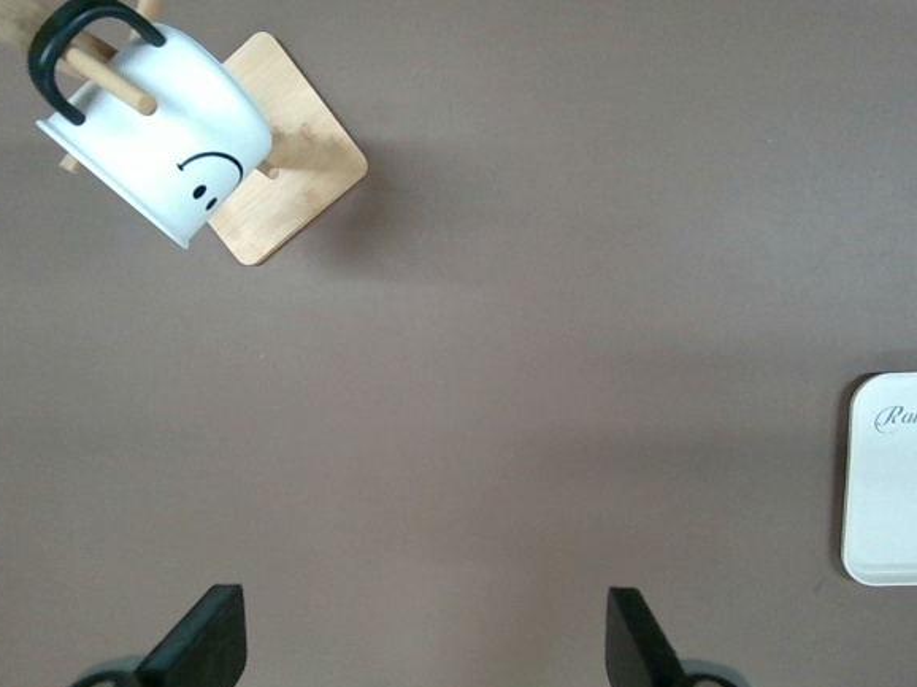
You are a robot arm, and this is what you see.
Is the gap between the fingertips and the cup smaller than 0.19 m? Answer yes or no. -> no
